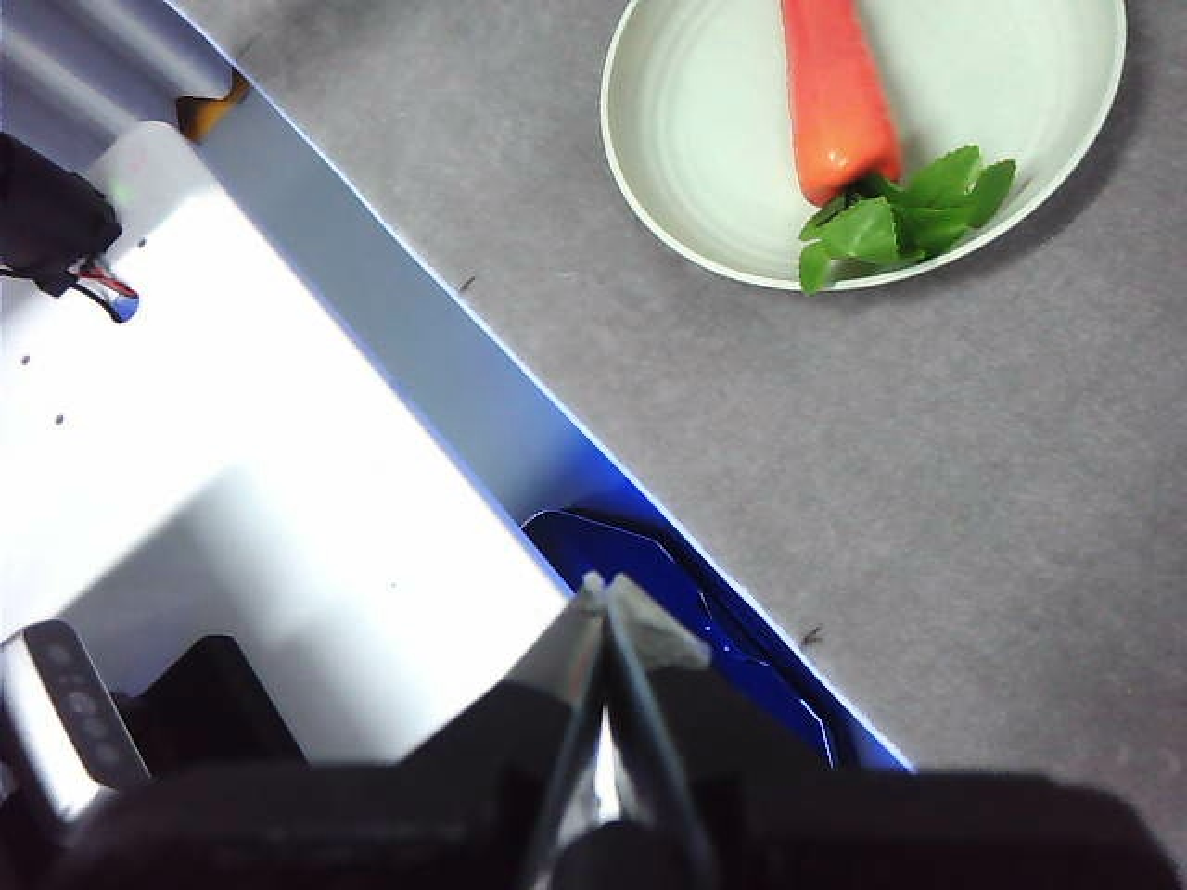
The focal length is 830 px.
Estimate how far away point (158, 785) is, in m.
0.06
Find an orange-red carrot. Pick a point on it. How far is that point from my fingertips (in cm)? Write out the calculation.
Where the fingertips would meet: at (607, 603), depth ≈ 13.4 cm
Orange-red carrot: at (842, 130), depth ≈ 30.7 cm
Ahead = object depth − fingertip depth = 30.7 − 13.4 = 17.3 cm
Right of the fingertips ≈ 8.6 cm
Down from the fingertips ≈ -14.0 cm
Straight-line distance = √(ahead² + right² + down²) = √(17.3² + 8.6² + (-14.0)²) = 23.9 cm
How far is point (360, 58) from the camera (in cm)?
44.0
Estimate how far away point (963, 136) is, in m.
0.33
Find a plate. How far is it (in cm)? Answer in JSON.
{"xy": [1015, 78], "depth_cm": 32.9}
